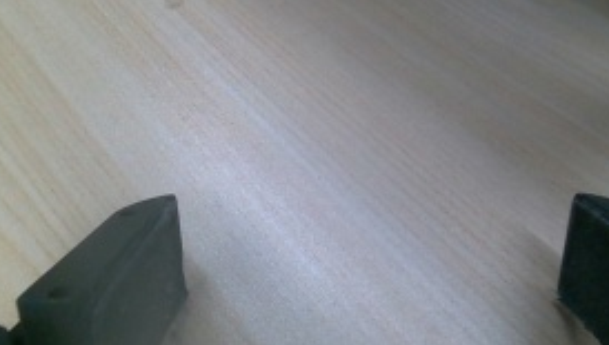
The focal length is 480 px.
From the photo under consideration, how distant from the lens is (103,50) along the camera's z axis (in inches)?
5.57

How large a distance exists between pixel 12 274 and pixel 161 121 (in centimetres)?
4.9

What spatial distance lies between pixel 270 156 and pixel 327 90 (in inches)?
0.99

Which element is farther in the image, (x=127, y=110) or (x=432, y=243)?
(x=127, y=110)

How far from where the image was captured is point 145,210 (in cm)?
8.4

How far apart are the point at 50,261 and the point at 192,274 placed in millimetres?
33

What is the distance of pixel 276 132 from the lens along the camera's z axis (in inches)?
4.85

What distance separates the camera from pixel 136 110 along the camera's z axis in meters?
0.130

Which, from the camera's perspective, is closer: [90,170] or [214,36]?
[90,170]

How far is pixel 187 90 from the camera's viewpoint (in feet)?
0.433

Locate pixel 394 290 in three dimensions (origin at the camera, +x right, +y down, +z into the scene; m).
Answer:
(0.019, 0.025, 0.101)

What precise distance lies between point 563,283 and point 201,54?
0.108 m

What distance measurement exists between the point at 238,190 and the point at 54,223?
0.043 metres

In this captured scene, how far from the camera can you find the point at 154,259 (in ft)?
0.259

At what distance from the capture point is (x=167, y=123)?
127mm

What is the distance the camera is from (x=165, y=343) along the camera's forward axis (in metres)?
0.098

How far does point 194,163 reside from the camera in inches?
4.72

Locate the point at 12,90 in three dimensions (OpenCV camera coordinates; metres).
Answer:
(-0.079, -0.022, 0.136)

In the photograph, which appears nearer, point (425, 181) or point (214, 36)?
point (425, 181)

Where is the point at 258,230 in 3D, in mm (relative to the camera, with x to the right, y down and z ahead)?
(-10, 13, 110)

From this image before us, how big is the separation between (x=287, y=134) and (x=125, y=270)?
0.062m
